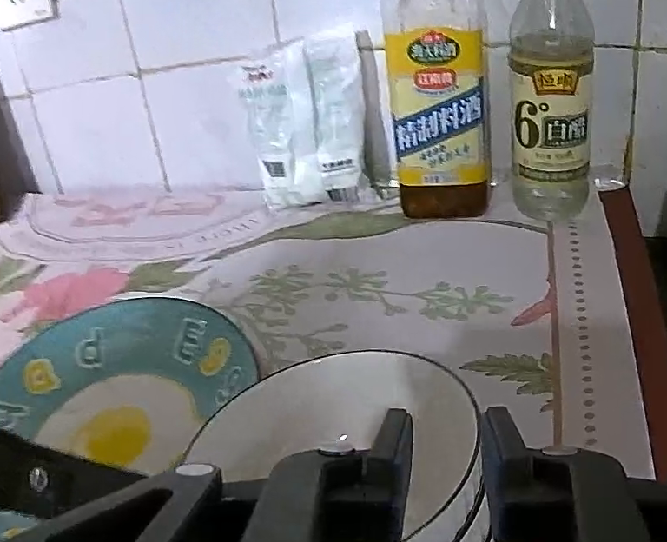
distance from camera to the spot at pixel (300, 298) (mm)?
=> 477 mm
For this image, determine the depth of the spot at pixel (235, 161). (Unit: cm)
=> 62.6 cm
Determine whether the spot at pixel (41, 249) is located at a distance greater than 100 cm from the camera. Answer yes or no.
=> no
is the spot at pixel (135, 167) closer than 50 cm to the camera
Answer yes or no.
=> no
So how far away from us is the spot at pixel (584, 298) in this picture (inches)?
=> 16.7 in
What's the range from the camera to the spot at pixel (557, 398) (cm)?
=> 35.8 cm
